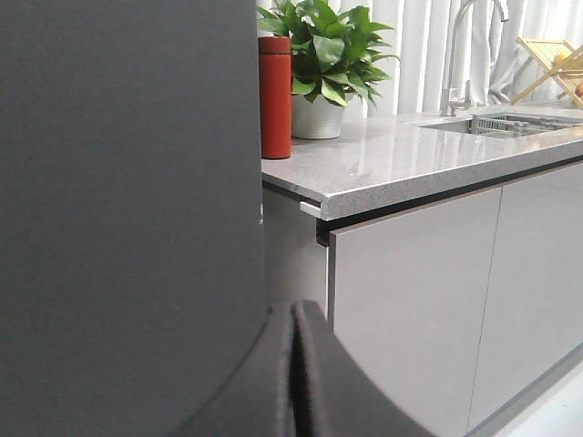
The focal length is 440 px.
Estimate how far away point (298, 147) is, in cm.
107.7
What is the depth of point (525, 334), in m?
1.26
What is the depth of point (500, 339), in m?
1.17
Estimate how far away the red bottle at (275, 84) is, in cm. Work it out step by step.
Actual size ≈ 23.8 cm
Edges: (275, 36), (275, 158)
Size in the image = 158 - 36 = 122 px
Depth = focal length × actual size / size in the image = 440 × 23.8 / 122 = 85.8 cm
